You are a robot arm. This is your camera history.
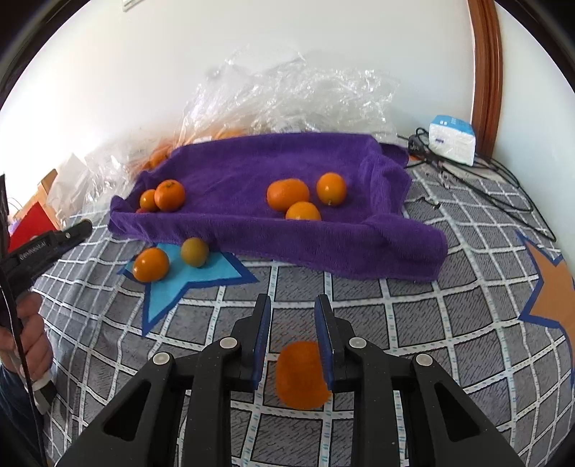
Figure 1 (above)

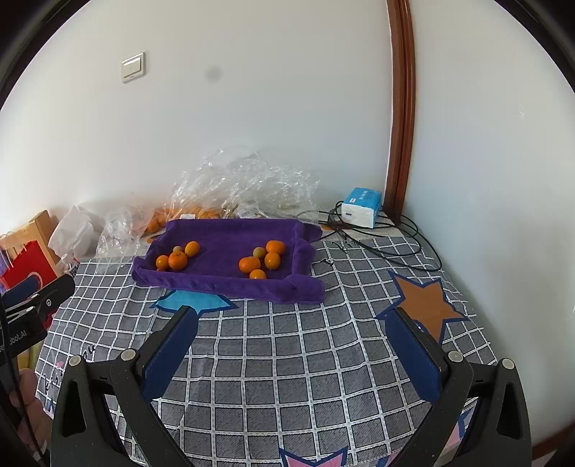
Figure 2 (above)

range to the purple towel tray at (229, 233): 0.53 meters
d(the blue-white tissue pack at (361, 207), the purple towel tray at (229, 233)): 0.34 meters
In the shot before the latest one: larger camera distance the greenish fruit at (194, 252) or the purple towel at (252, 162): the purple towel
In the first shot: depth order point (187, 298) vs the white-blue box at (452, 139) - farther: the white-blue box at (452, 139)
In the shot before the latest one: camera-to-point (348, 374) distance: 0.06 meters
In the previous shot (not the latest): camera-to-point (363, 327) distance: 0.13 meters
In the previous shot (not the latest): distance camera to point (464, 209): 0.20 meters
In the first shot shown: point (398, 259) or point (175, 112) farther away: point (175, 112)
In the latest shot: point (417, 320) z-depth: 0.31 meters
